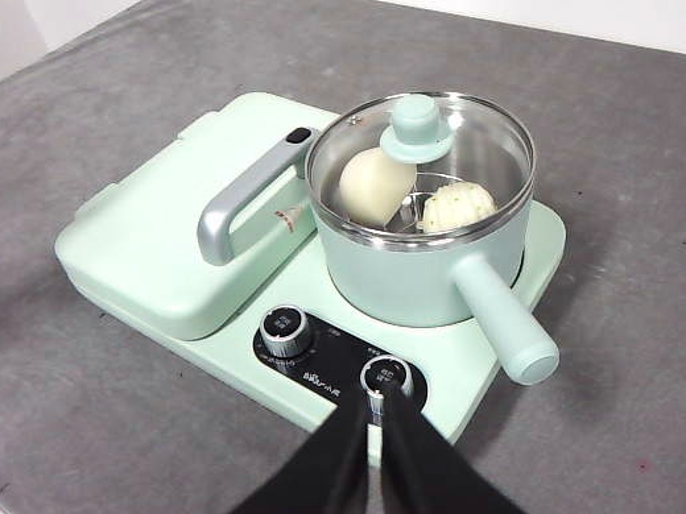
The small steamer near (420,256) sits 36.5 cm from the camera.
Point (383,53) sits 80.1 cm from the camera.
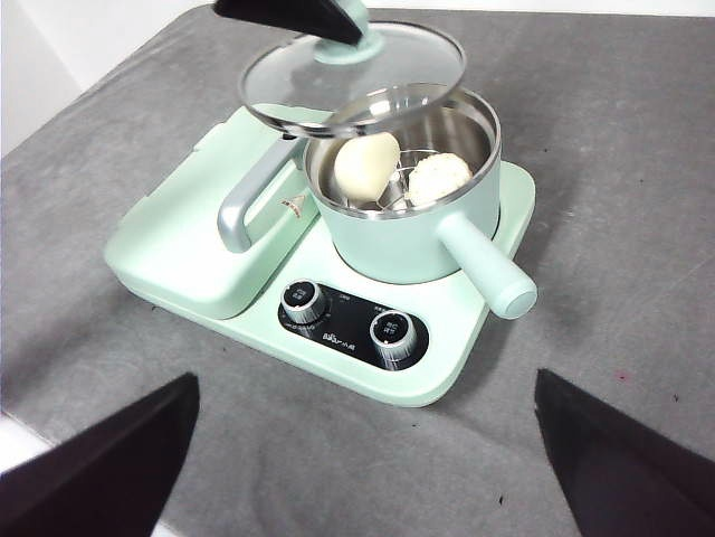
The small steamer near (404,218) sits 35.6 cm from the camera.
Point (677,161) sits 50.6 cm from the camera.
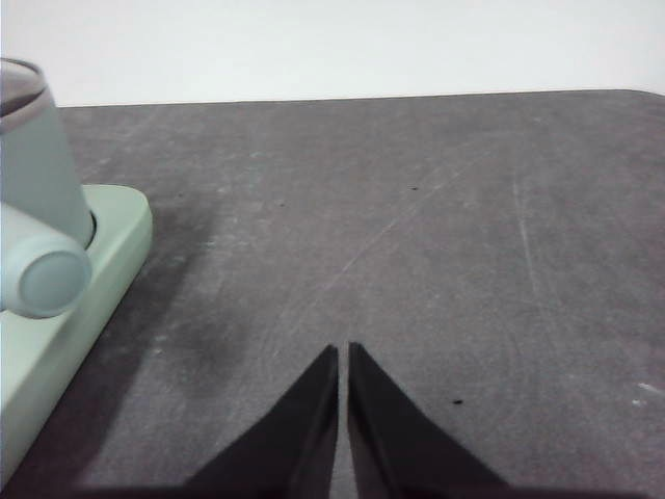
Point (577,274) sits 33.1 cm from the camera.
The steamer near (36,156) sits 23.6 cm from the camera.
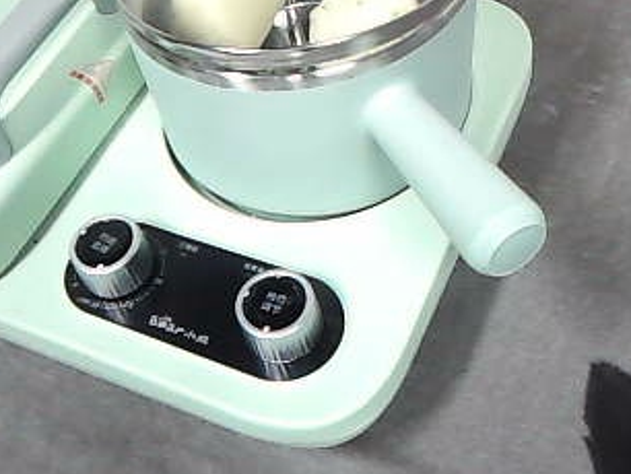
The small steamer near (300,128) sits 36.7 cm from the camera.
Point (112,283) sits 39.9 cm from the camera.
